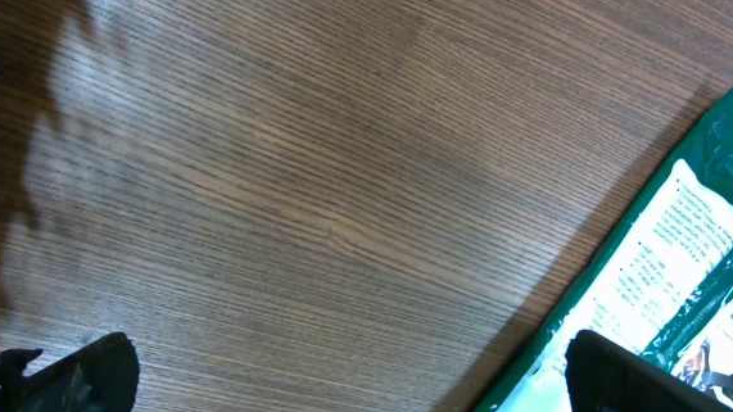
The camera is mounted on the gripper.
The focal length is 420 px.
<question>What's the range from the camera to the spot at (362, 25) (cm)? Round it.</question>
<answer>The depth is 16 cm.</answer>
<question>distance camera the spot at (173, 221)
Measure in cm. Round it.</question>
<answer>It's roughly 16 cm from the lens.</answer>
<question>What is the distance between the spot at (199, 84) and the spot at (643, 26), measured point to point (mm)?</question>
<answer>About 196 mm, straight-line.</answer>
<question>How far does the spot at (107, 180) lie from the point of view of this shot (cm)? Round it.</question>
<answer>The spot at (107, 180) sits about 15 cm away.</answer>
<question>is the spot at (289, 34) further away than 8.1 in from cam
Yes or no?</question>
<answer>No</answer>
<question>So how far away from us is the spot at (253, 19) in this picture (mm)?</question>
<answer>Around 156 mm.</answer>
